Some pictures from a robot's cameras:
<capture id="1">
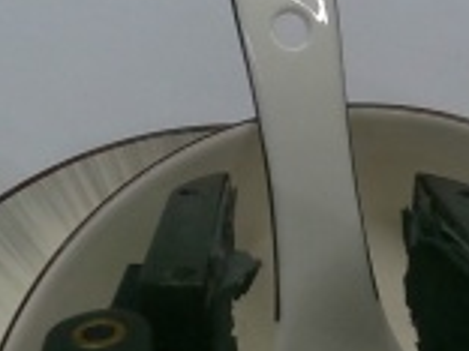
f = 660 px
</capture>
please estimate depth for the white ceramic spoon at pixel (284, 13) About 10.8 cm.
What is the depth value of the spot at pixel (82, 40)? About 21.6 cm.
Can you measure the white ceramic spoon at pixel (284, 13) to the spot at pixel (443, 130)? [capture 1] About 3.3 cm.
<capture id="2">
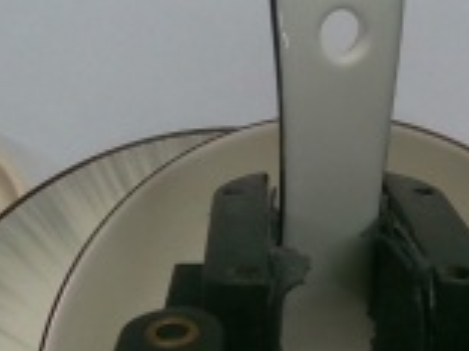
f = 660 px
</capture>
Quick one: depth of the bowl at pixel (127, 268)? About 13.9 cm.
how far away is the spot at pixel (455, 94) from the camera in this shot About 23.2 cm.
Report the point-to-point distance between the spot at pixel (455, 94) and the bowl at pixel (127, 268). About 14.7 cm.
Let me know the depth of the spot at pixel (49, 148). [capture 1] About 19.9 cm.
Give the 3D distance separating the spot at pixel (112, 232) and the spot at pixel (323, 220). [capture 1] About 3.9 cm.
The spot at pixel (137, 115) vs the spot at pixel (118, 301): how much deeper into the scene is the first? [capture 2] About 9.9 cm.
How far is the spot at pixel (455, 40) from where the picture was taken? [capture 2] About 24.2 cm.
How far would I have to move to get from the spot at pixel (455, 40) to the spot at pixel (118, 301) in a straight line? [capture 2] About 16.8 cm.
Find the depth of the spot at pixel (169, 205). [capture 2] About 14.3 cm.
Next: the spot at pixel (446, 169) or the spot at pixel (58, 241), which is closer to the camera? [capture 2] The spot at pixel (446, 169).
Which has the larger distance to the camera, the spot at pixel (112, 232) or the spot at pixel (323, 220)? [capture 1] The spot at pixel (323, 220).
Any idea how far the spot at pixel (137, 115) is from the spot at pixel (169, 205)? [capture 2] About 9.9 cm.
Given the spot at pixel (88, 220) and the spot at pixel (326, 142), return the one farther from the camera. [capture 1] The spot at pixel (326, 142).
